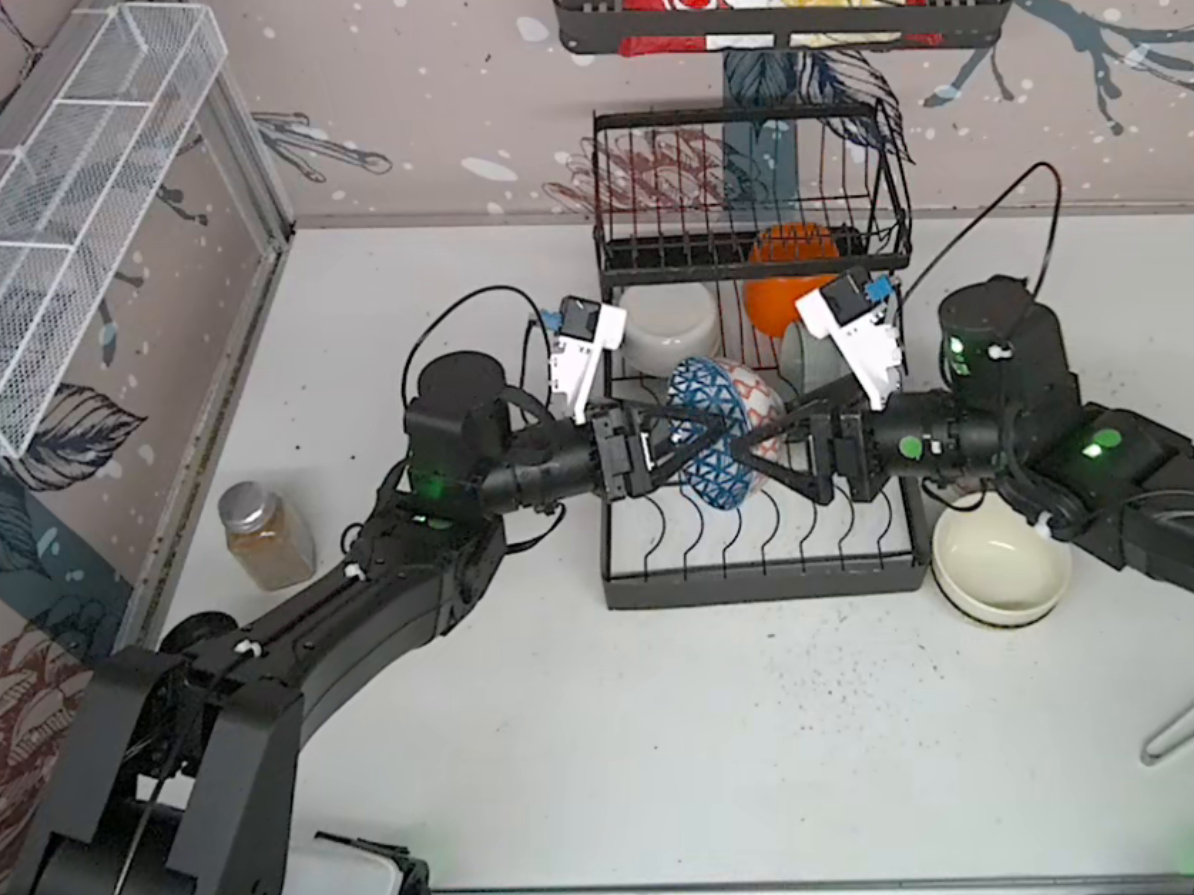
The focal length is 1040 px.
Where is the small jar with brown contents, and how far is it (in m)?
(250, 515), 0.860 m
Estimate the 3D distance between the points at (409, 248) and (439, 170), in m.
0.10
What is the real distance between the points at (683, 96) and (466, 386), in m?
0.57
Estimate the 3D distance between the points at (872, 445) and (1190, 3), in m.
0.68
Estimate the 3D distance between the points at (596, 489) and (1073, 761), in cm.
45.7
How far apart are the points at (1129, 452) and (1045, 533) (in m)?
0.07
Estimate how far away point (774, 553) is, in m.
0.94
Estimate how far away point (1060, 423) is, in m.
0.63
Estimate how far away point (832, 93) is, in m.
1.16
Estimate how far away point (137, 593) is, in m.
0.99
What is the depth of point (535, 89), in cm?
115.0
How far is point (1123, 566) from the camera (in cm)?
58.8
